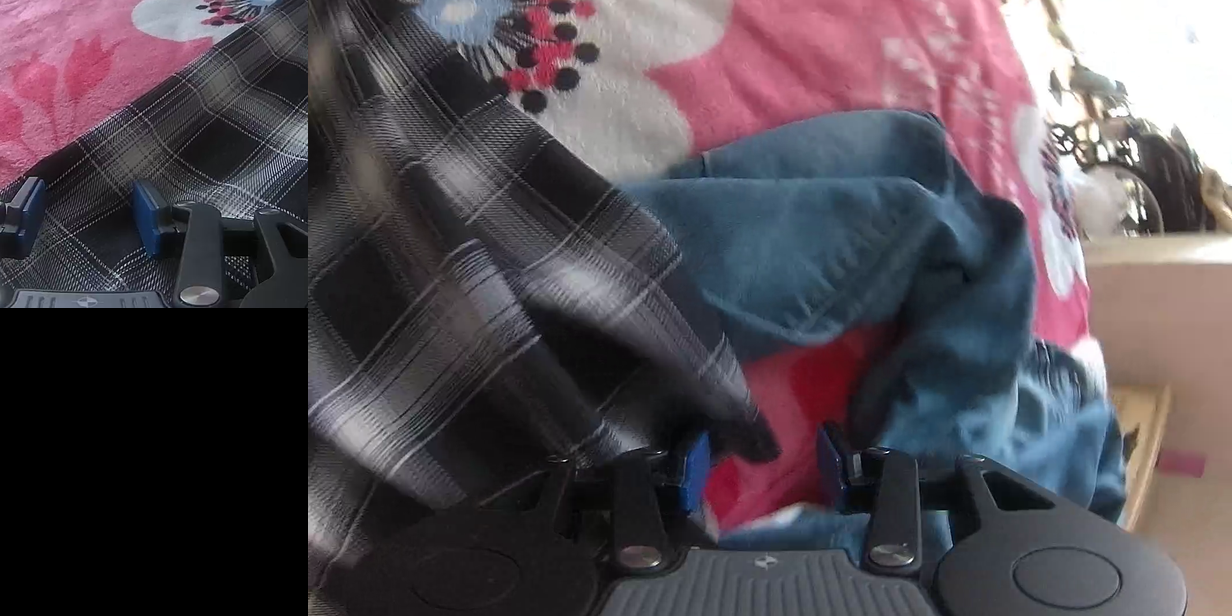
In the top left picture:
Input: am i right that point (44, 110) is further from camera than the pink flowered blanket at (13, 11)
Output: No.
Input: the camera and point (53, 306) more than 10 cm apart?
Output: No.
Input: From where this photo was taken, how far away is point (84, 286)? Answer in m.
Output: 0.129 m.
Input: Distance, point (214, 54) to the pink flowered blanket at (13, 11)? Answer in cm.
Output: 25.2 cm.
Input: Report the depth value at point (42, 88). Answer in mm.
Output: 238 mm.
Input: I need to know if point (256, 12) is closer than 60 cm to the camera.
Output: Yes.
